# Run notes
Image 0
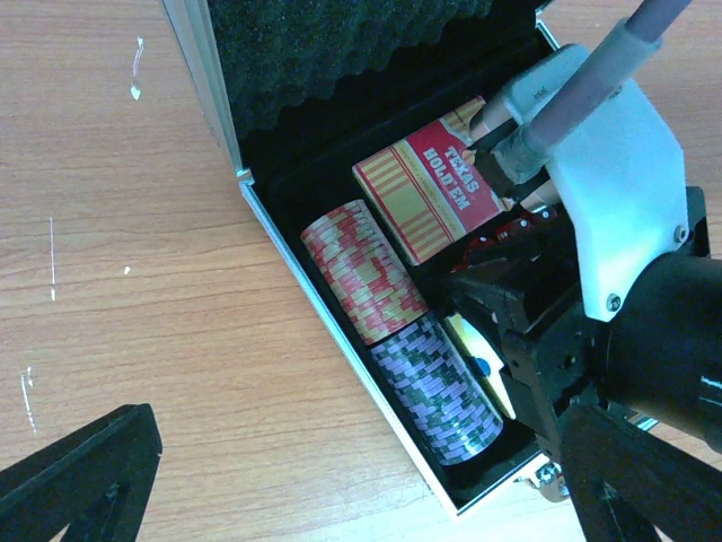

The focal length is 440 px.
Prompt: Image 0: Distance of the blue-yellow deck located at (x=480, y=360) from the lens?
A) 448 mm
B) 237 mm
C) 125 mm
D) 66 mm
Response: B

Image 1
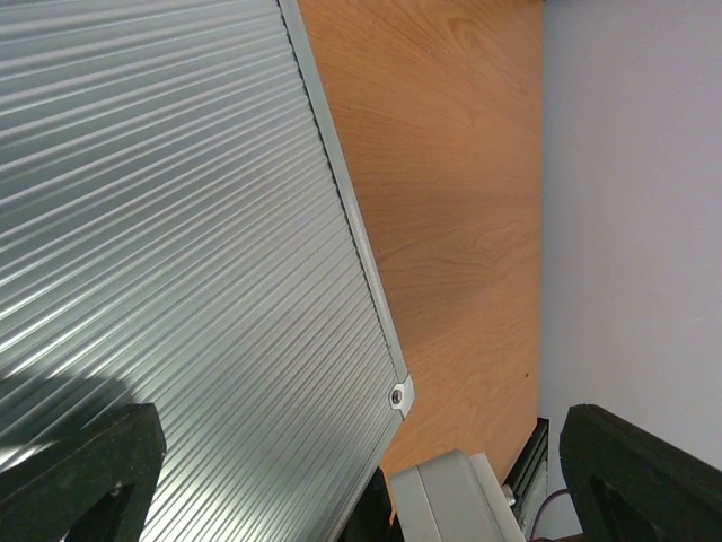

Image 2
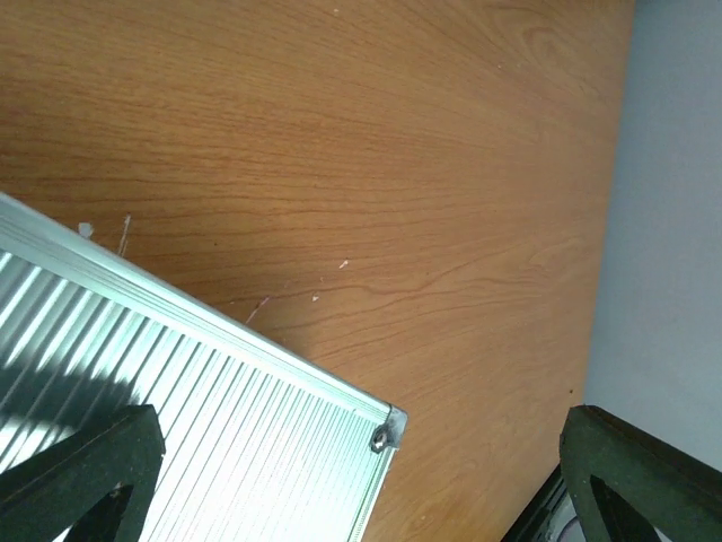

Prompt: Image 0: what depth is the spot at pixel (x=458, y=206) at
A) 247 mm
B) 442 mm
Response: A

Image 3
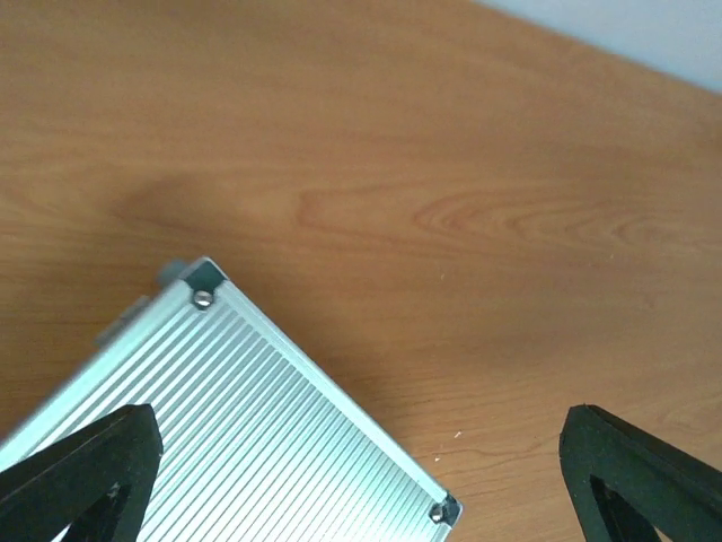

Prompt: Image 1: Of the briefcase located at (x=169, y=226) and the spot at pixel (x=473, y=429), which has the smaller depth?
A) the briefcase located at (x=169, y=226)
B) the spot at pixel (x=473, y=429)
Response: A

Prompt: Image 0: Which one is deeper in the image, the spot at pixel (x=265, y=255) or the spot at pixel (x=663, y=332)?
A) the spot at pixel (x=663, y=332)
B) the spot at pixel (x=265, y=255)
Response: B

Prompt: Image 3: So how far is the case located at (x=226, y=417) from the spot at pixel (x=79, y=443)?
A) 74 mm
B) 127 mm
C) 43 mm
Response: B

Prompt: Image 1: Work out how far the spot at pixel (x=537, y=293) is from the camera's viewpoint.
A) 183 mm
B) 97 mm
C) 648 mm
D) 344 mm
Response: C

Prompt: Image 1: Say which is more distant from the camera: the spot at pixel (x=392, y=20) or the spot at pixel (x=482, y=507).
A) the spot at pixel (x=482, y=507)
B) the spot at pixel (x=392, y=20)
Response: B

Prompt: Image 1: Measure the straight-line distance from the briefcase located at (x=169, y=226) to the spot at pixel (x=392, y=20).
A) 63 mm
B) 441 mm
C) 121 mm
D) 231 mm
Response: D

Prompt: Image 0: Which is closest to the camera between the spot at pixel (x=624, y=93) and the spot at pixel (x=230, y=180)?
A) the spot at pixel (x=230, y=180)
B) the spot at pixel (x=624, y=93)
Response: B

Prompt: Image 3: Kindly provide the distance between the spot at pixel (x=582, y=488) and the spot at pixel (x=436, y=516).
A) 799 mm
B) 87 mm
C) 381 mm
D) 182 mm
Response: D

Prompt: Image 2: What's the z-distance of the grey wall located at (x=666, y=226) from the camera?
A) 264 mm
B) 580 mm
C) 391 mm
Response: B

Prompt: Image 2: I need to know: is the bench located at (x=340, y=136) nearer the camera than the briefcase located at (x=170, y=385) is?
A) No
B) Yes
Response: A

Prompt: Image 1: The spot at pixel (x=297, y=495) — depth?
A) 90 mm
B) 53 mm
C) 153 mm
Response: C

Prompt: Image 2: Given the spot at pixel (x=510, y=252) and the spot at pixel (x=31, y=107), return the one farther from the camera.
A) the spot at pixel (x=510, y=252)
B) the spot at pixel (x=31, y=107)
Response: A

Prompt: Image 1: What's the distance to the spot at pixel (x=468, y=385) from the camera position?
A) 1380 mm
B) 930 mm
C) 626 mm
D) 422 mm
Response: D

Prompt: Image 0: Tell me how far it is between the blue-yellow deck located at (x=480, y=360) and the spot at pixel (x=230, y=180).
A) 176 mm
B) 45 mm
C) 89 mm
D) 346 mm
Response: A

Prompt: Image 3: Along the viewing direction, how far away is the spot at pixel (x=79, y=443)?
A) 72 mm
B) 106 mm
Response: A

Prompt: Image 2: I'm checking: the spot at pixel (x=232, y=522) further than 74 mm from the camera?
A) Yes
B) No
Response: A

